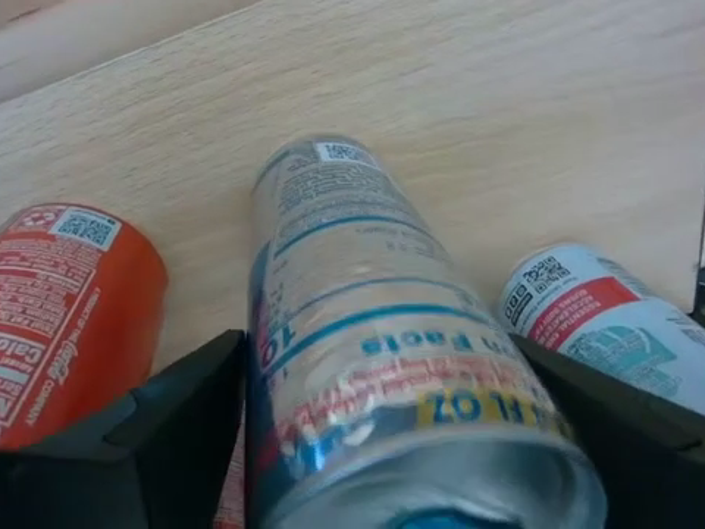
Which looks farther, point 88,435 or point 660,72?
point 660,72

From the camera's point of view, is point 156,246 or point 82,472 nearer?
point 82,472

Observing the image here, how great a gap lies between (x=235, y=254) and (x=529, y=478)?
0.144 m

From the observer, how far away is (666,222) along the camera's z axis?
0.213 m

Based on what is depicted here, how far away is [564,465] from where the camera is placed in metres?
0.064

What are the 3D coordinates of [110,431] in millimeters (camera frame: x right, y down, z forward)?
(-31, 22, 60)

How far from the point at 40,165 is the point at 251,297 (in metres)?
0.105

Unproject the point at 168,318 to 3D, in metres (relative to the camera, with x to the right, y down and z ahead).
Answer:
(-0.076, 0.022, 0.192)

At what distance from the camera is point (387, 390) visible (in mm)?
62

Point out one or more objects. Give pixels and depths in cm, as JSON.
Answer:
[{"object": "red can", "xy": [2, 346], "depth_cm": 9.7}, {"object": "pale can", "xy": [391, 353], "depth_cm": 6.7}]

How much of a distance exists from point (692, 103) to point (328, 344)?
191 millimetres

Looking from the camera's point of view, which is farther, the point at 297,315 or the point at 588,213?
the point at 588,213

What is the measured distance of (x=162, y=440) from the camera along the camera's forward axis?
61 mm

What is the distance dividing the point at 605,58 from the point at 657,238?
0.291 feet

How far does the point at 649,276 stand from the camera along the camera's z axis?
0.746ft

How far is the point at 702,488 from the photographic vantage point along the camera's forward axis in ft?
0.184

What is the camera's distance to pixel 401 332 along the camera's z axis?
70 mm

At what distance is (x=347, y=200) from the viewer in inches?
4.48
